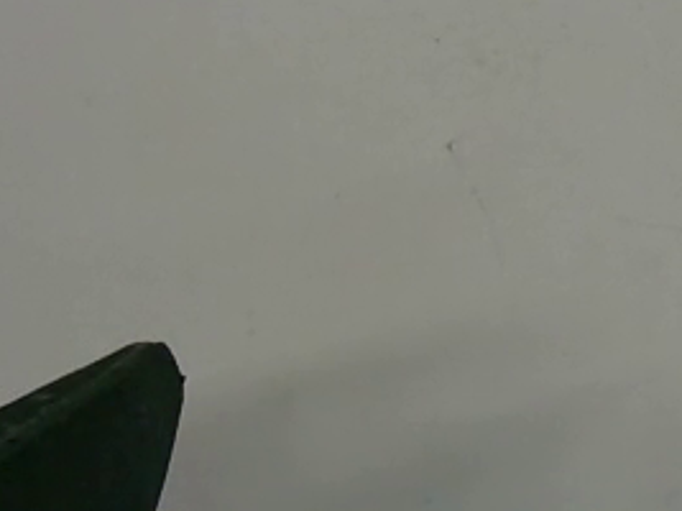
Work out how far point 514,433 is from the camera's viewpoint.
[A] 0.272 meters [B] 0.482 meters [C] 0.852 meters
[A] 0.272 meters

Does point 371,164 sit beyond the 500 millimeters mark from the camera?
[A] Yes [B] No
[B] No

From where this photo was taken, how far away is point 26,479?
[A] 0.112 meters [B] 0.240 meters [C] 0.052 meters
[A] 0.112 meters

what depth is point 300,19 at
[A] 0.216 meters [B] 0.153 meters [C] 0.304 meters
[C] 0.304 meters

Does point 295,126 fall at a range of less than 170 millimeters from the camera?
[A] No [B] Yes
[A] No

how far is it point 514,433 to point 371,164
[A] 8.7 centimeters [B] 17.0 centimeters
[A] 8.7 centimeters

